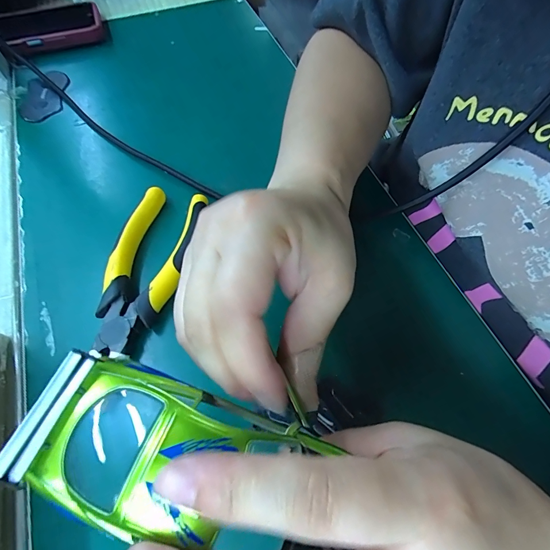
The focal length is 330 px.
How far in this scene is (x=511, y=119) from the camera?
0.590ft

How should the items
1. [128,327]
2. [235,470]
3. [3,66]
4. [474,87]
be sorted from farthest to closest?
[3,66], [128,327], [474,87], [235,470]

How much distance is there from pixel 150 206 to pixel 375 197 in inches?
7.51

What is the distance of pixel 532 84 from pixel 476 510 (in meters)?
0.201

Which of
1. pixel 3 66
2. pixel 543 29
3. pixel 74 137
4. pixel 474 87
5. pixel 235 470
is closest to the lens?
pixel 235 470

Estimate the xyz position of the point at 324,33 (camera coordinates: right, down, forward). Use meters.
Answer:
(0.040, -0.195, 0.258)

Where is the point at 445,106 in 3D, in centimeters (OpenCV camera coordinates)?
(10.6, -10.5, 19.7)

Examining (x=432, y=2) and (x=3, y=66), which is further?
(x=3, y=66)

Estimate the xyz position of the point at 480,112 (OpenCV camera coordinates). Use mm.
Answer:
(121, -96, 187)

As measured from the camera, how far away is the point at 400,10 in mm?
210

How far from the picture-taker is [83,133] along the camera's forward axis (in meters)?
0.319

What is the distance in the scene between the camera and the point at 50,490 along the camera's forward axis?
0.112 m

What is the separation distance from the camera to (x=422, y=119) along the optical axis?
0.703 ft

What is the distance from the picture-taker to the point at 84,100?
0.342 meters

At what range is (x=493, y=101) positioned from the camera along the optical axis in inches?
7.12

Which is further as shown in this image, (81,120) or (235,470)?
(81,120)

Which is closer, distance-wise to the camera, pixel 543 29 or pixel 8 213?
pixel 543 29

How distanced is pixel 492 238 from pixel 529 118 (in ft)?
0.244

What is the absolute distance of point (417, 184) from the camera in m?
0.280

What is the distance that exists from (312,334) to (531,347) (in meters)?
0.209

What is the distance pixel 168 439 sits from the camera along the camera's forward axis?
111mm

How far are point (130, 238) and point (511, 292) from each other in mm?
267

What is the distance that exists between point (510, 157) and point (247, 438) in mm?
208
